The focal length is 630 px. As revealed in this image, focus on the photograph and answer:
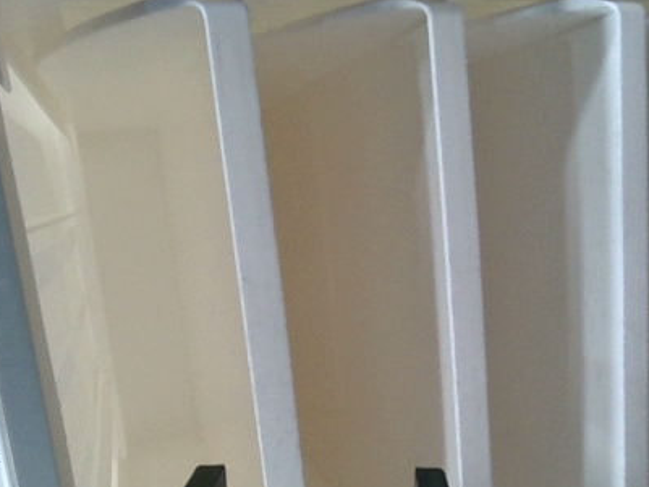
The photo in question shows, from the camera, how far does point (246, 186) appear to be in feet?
0.56

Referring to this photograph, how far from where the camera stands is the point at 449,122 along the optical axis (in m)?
0.19

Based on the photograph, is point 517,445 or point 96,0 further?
point 517,445

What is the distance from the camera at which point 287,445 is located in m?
0.18

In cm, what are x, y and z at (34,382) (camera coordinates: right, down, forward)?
(-7.2, 3.5, 15.7)

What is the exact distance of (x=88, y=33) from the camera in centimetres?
18.8

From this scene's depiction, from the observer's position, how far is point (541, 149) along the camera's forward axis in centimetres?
23.9

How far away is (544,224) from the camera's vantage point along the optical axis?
0.24 m

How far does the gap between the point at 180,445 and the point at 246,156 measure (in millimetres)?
404

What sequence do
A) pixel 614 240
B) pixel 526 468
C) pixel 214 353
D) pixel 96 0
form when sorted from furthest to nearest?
pixel 214 353 → pixel 526 468 → pixel 614 240 → pixel 96 0

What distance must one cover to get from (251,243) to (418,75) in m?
0.08

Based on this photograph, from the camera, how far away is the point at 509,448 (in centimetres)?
27.8

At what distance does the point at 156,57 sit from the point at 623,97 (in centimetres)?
16.0

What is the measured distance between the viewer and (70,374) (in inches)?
9.53

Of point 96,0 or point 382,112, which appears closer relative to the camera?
point 96,0

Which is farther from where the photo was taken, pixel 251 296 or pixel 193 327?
pixel 193 327

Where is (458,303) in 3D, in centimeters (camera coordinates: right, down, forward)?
(4.3, 1.9, 19.7)

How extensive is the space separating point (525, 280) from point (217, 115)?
0.15 m

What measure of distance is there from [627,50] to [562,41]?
25mm

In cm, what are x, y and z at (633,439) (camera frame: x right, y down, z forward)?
(11.4, 7.2, 22.1)

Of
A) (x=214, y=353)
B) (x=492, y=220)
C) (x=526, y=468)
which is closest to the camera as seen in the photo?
(x=492, y=220)

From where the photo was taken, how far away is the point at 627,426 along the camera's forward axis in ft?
0.72

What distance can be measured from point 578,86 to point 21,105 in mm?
189
